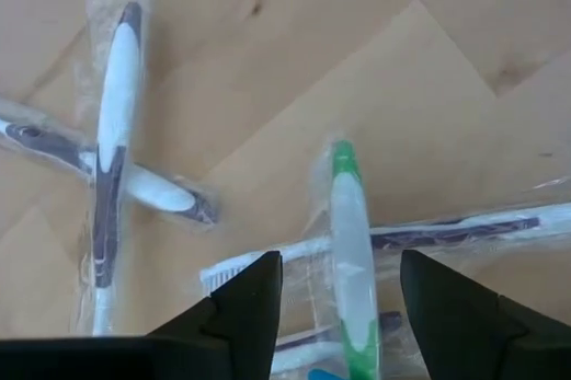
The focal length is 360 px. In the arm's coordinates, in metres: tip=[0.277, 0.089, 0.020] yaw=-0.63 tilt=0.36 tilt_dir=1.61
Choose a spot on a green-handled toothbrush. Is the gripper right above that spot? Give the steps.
Green-handled toothbrush: at (350, 252)
Where the gripper would land: (344, 254)
Offset right in the image ≈ 0.002 m
Offset up in the image ≈ 0.001 m
Image right, in the arm's axes = (cos(yaw), sin(yaw)) = (cos(-0.63), sin(-0.63)) = (0.808, -0.589)
Image up, in the arm's axes = (-sin(yaw), cos(yaw)) = (0.589, 0.808)
Move = offset right × image right + offset up × image up = 0.002 × (0.808, -0.589) + 0.001 × (0.589, 0.808) = (0.002, 0.000) m
Goal = tip + move = (0.277, 0.089) + (0.002, 0.000) = (0.279, 0.089) m
Length of the move = √(0.002² + 0.000²) = 0.002 m
Lined up (within 0.02 m)? 0.002 < 0.02, so yes
